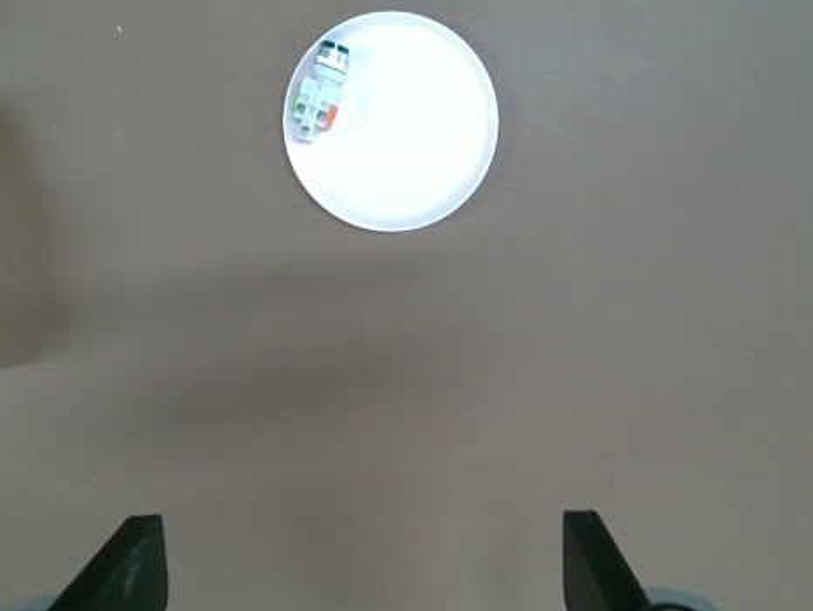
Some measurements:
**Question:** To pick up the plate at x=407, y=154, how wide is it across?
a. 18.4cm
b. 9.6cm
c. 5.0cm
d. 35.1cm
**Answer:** a

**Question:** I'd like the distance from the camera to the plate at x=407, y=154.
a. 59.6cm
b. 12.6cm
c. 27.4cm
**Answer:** a

